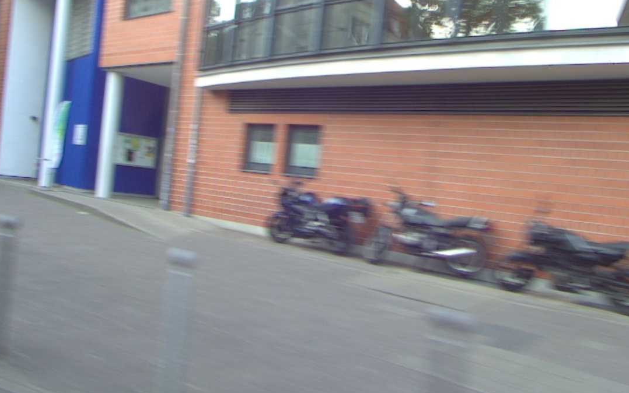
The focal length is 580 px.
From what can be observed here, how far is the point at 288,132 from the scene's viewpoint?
1214 cm

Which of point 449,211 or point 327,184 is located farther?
point 327,184

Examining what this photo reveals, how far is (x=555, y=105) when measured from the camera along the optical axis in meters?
8.59

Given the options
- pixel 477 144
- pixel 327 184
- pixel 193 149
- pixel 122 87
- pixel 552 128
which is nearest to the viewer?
pixel 552 128

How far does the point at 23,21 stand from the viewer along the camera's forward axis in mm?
21633

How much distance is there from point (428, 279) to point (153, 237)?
516 cm

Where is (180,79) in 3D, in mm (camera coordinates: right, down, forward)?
(-3341, -2794, 14339)

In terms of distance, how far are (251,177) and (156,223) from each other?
221 cm

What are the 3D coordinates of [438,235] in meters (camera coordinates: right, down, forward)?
(1.94, 0.60, 9.01)

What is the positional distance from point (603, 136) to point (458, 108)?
2.31 meters

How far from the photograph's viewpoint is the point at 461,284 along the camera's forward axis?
327 inches

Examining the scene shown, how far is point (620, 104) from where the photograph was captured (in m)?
8.05

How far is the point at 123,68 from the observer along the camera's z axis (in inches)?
641

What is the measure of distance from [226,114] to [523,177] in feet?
23.1

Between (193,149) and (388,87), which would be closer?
(388,87)

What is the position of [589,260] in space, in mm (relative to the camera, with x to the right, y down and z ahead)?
(3483, 777, 7249)

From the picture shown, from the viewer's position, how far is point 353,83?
1067 centimetres

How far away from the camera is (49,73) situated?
21.6 metres

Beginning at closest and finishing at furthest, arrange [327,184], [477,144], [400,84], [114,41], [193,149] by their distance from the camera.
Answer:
[477,144] → [400,84] → [327,184] → [193,149] → [114,41]

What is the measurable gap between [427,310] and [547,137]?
366 cm

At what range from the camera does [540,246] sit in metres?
7.58

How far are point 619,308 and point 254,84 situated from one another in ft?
25.8

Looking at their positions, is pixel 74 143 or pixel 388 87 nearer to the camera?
pixel 388 87
